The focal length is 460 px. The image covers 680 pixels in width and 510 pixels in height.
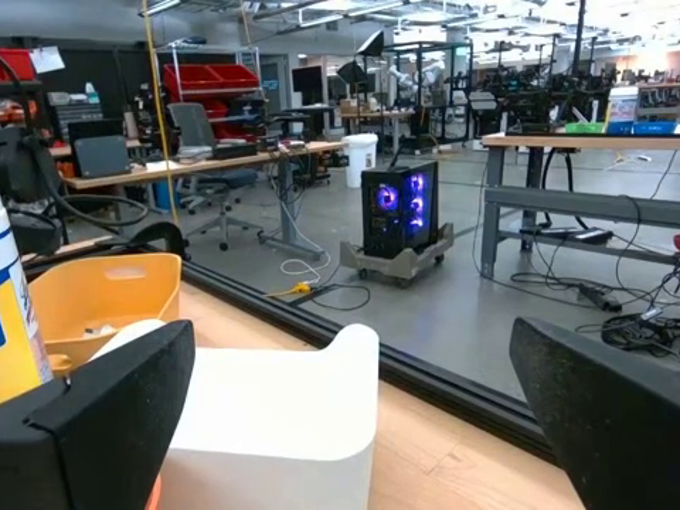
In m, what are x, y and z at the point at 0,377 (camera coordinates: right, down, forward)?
(-0.130, 0.047, 0.164)

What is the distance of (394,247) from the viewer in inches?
115.05

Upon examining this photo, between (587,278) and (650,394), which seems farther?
(587,278)

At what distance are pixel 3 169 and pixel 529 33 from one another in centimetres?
512.0

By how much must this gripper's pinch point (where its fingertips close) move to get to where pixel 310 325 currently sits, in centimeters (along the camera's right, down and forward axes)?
(-3.5, 5.9, 39.8)

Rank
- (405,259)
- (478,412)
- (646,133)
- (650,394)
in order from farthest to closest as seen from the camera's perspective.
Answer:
1. (405,259)
2. (646,133)
3. (478,412)
4. (650,394)

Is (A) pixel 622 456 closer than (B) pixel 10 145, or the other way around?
(A) pixel 622 456

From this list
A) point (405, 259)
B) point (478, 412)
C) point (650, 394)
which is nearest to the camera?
point (650, 394)

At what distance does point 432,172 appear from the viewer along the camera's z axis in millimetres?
3004

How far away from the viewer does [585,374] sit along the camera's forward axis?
3.34 inches

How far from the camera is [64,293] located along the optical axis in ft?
1.620

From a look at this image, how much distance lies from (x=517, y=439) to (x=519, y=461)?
18mm

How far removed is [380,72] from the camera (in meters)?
4.787

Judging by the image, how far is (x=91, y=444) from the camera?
6.3cm

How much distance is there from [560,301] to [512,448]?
2351 mm

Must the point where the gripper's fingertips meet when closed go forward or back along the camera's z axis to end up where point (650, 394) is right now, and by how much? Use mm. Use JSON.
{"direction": "back", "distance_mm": 38}

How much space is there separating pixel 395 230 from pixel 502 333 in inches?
38.07

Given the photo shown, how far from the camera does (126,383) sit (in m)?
0.073

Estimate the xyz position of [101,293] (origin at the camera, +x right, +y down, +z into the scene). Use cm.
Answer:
(-28.0, 4.6, 51.7)

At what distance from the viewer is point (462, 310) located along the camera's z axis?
2398mm

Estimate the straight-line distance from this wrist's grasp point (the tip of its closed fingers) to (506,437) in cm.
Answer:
29.5

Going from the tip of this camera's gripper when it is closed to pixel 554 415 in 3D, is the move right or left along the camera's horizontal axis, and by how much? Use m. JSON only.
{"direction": "right", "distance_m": 0.040}

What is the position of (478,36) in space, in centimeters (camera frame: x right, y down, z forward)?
(138.8, -221.6, 474.4)

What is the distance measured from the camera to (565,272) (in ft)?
9.202

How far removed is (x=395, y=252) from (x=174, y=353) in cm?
285.5

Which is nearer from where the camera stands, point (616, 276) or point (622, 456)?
point (622, 456)

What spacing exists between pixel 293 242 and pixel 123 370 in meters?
3.323
